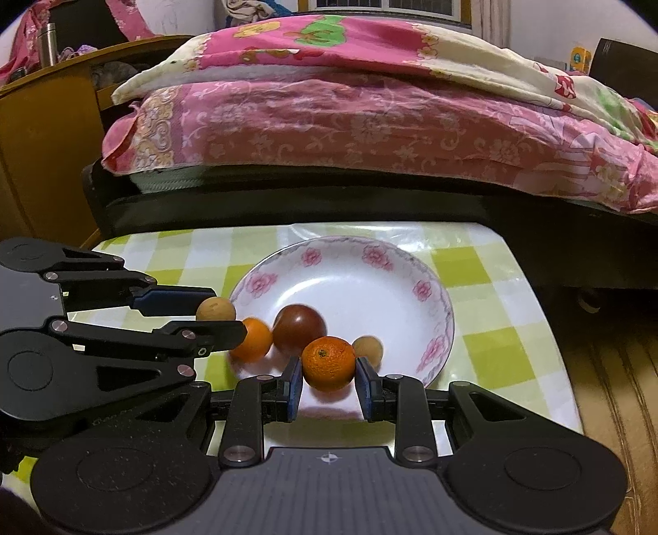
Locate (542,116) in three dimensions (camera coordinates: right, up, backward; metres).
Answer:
(0.264, 0.217, -0.267)

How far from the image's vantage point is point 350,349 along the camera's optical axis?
14.8 cm

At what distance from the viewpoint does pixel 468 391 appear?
0.085 m

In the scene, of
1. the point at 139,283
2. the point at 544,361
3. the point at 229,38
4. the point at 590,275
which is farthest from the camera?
the point at 590,275

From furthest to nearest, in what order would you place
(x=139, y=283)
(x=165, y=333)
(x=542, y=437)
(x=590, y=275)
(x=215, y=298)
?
1. (x=590, y=275)
2. (x=215, y=298)
3. (x=139, y=283)
4. (x=165, y=333)
5. (x=542, y=437)

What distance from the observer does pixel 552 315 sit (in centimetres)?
58.8

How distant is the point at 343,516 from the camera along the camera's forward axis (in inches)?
1.48

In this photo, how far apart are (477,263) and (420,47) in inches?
11.43

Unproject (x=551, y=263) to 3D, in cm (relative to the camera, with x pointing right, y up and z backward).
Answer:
(33.3, 4.0, -37.2)

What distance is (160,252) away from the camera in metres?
0.335

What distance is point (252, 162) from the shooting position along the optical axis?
323 millimetres

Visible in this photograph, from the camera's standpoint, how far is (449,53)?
285 mm

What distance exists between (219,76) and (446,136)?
0.287 m

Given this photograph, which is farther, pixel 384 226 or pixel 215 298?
pixel 384 226

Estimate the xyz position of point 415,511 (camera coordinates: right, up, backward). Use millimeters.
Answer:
(13, -35, -38)

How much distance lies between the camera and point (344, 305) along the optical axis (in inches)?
10.57

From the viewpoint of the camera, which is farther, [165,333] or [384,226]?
[384,226]

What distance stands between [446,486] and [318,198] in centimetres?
32.8

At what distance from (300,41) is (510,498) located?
18.58 inches

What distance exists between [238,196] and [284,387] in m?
0.289

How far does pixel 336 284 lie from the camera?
284mm

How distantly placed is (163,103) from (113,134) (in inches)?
3.61

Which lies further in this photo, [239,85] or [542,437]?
[239,85]
